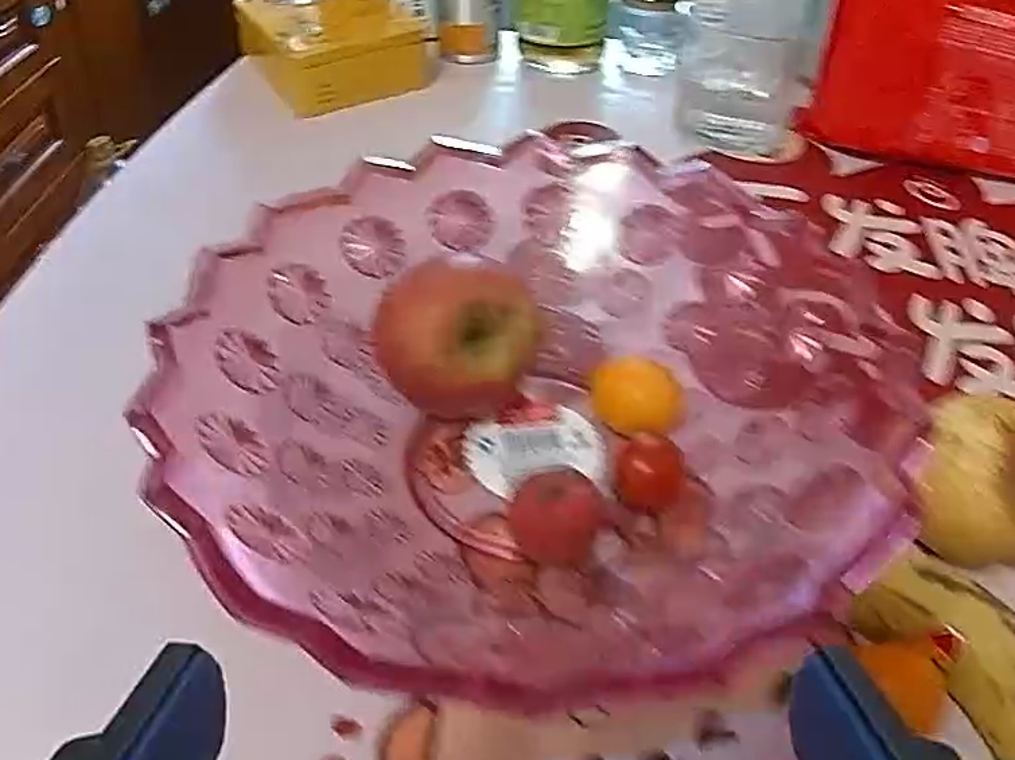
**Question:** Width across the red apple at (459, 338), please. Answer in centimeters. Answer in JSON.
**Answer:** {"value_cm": 6.1}

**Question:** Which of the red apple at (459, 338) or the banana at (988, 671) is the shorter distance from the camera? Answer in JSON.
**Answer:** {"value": "banana"}

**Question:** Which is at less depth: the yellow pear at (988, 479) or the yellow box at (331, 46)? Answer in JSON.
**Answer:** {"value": "yellow pear"}

